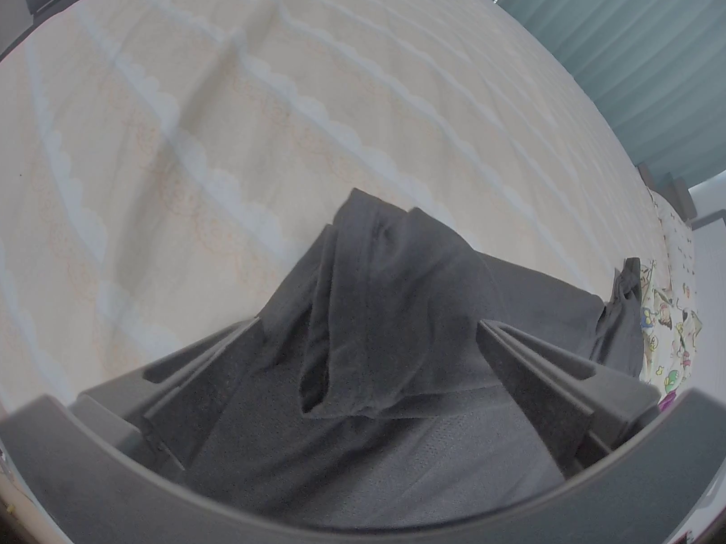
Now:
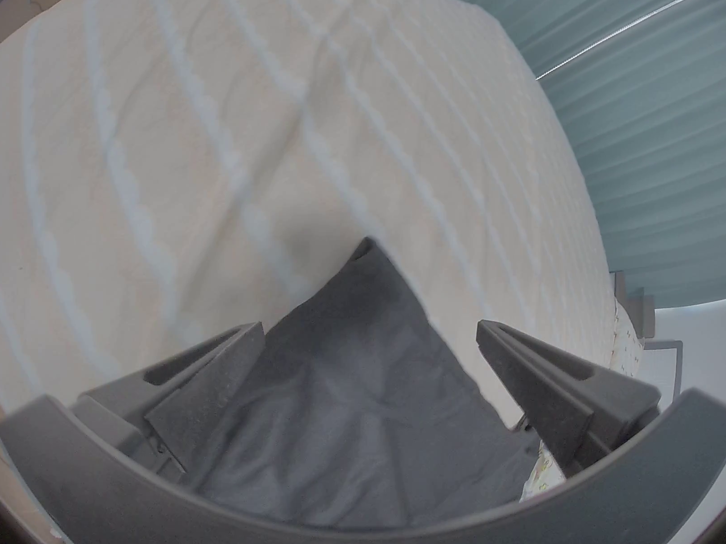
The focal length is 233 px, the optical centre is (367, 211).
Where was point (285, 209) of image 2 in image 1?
[281, 55]
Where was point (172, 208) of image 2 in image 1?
[177, 70]
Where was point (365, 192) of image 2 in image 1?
[351, 44]
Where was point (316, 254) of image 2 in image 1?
[320, 79]
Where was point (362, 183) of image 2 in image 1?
[346, 39]
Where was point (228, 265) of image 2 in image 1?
[234, 92]
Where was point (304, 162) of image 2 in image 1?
[289, 30]
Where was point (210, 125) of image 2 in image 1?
[204, 24]
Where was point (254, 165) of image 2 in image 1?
[247, 34]
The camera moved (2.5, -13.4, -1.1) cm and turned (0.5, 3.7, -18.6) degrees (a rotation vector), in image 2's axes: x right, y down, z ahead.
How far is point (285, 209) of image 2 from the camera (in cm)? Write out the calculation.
In image 1: (281, 55)
Lens distortion: too large to triangulate
Depth ≈ 16.2 cm
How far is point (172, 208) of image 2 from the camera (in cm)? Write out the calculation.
In image 1: (177, 70)
Lens distortion: too large to triangulate
Depth ≈ 12.3 cm
